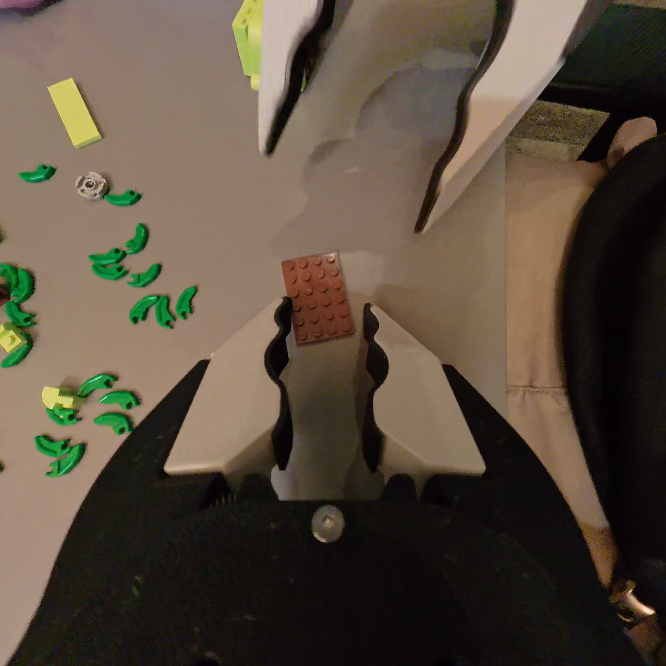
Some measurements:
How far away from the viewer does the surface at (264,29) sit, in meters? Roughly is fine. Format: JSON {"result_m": 0.10}
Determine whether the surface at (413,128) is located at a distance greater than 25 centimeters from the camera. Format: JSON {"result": false}
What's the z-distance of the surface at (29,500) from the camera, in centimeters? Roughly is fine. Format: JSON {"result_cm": 13}
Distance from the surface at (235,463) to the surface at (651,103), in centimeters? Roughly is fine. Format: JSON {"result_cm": 38}
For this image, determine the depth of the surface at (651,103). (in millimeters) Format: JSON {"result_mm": 221}
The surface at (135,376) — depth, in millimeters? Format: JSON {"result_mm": 147}
